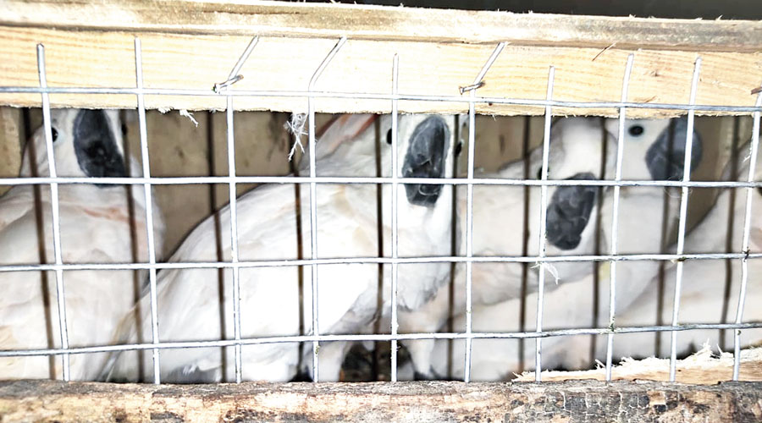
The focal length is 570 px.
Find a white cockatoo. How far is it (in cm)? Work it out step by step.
Location: (282, 242)
Opposite edges: (117, 379), (452, 163)
Apparent size = √((452 − 117)² + (379 − 163)²) = 399 px
Actual size ≈ 31.0 cm
Distance from the camera = focal length × actual size / apparent size = 570 × 31.0 / 399 = 44.3 cm
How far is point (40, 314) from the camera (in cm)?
37.8
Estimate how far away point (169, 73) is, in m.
0.262
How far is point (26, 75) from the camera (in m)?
0.257
